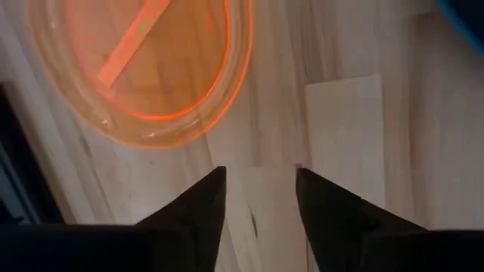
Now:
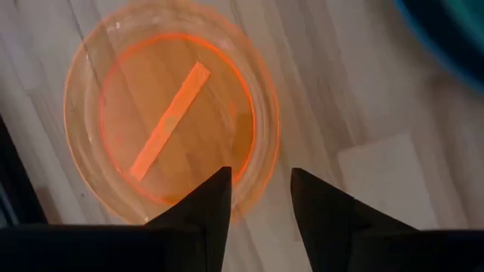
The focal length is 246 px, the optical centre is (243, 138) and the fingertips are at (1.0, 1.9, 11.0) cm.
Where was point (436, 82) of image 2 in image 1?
[421, 23]
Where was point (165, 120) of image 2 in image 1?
[139, 22]
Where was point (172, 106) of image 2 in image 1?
[147, 5]
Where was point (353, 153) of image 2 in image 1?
[322, 87]
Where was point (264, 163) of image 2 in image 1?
[231, 80]
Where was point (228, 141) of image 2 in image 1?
[200, 57]
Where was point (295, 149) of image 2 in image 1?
[265, 72]
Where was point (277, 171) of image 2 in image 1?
[243, 91]
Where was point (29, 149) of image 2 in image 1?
out of view
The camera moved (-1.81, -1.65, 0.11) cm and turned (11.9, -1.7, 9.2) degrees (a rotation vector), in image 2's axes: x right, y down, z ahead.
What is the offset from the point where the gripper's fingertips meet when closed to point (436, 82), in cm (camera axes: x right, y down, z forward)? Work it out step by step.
Same point in image 1: (421, 23)
Lens distortion: small
Corrected for the turn = (421, 23) rotated by (-11.9, 1.7, -9.2) degrees = (402, 54)
Disparity in x = 402 - 436 = -34 px
Pixels from centre = 402 - 243 = 159 px
Depth = (focal length × move right - pixels from centre × move ahead) / disparity = (246 × (-1.81) - 159 × 0.11) / (-34) = (-445.26 - 17.49) / (-34) = -462.75 / (-34) = 13.6 cm
Right of the camera = (x - centre x) × depth / focal length = (436 - 243) × 13.6 / 246 = 10.7 cm
Down from the camera = (y - centre y) × depth / focal length = (82 - 138) × 13.6 / 246 = -3.1 cm
From the fingertips = (right, down, depth) - fingertips = (10.7, -3.1, 13.6) - (1.0, 1.9, 11.0) = (9.7, -5.0, 2.6) cm
Would closing now pinch that exact spot? no
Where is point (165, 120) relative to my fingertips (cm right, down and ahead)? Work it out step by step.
Same point in image 1: (139, 22)
Lens distortion: small
Corrected for the turn = (139, 22) rotated by (-11.9, 1.7, -9.2) degrees = (142, 96)
Disparity in y = 96 - 120 = -24 px
Pixels from centre = 96 - 138 = -42 px
Depth = (focal length × move down - pixels from centre × move ahead) / disparity = (246 × (-1.65) - (-42) × 0.11) / (-24) = (-405.9 - (-4.62)) / (-24) = -401.28 / (-24) = 16.7 cm
Right of the camera = (x - centre x) × depth / focal length = (165 - 243) × 16.7 / 246 = -5.3 cm
Down from the camera = (y - centre y) × depth / focal length = (120 - 138) × 16.7 / 246 = -1.2 cm
From the fingertips = (right, down, depth) - fingertips = (-5.3, -1.2, 16.7) - (1.0, 1.9, 11.0) = (-6.3, -3.1, 5.7) cm
Would closing now pinch that exact spot? no
